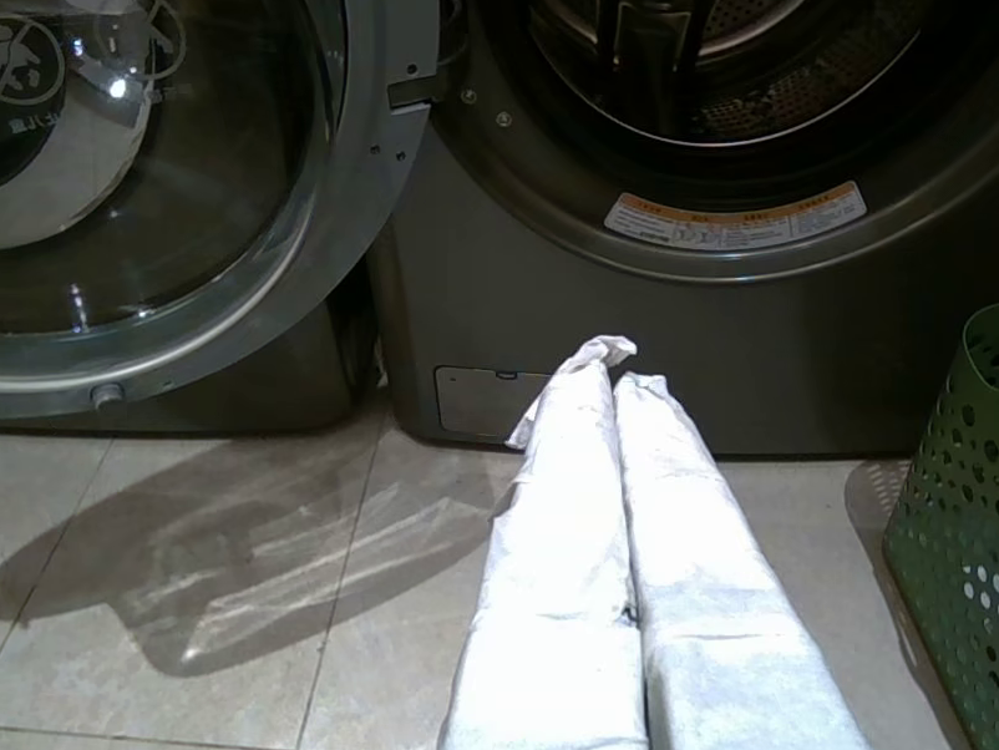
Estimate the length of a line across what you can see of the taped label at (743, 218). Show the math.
Physical size ~ 24.2 cm
Edge pixels: (606, 225), (866, 212)
Apparent size = sqrt((866 - 606)**2 + (225 - 212)**2) = 260 px
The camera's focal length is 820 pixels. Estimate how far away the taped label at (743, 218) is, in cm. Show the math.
Distance = focal length * physical size / apparent size = 820 * 24.2 / 260 = 76.3 cm
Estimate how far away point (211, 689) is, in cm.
81.2
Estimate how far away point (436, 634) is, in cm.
85.5
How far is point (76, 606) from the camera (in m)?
0.868
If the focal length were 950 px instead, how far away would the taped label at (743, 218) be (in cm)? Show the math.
Distance = focal length * physical size / apparent size = 950 * 24.2 / 260 = 88.4 cm
